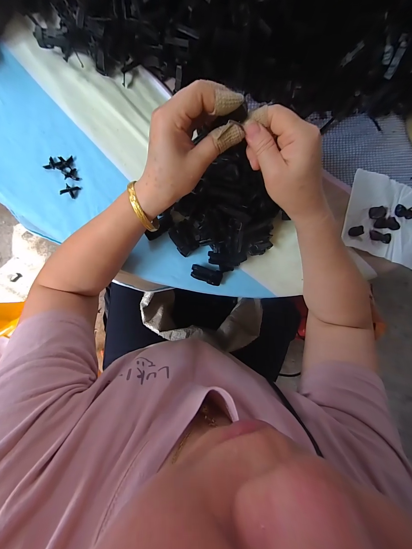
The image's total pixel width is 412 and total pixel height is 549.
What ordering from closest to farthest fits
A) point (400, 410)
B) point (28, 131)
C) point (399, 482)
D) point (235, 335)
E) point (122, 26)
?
point (399, 482) < point (122, 26) < point (28, 131) < point (235, 335) < point (400, 410)

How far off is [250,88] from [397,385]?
155.0 centimetres

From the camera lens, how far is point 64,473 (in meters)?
0.152

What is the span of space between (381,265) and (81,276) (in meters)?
0.461

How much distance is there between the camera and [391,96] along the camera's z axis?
0.360 m

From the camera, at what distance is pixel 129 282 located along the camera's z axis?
1.446ft

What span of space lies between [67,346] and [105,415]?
0.272ft

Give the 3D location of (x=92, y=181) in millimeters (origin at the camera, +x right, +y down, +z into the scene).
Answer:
(-171, -140, 333)

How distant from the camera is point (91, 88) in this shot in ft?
1.118

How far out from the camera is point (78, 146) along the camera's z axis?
334 mm

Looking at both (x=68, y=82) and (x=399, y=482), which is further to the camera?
(x=68, y=82)

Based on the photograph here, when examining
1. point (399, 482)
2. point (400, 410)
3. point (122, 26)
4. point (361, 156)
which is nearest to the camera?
point (399, 482)

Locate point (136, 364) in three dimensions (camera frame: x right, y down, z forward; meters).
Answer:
(-0.083, 0.108, 0.266)

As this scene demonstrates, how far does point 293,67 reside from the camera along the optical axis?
0.352 metres

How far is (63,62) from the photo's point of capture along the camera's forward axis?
0.338 metres

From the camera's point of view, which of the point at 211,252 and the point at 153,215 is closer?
the point at 153,215

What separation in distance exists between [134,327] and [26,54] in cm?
54.5

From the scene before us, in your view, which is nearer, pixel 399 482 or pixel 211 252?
pixel 399 482

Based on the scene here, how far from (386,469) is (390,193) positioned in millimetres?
392

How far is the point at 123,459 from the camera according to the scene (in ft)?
0.569

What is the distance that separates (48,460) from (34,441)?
18 millimetres

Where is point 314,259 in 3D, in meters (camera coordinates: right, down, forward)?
(0.140, -0.019, 0.285)

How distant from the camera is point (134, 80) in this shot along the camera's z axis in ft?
1.150
